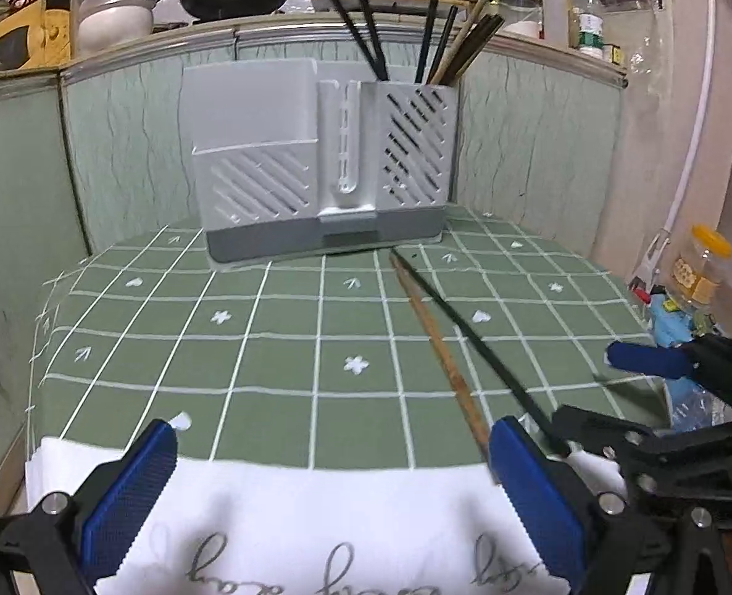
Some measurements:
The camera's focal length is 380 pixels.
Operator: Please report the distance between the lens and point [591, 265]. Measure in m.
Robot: 0.374 m
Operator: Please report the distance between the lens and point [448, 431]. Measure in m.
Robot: 0.188 m
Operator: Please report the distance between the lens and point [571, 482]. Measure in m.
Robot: 0.073 m
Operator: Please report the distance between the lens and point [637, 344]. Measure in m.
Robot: 0.193 m
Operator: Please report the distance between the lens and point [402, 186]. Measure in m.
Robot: 0.347 m
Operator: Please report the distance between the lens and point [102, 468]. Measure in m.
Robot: 0.071 m
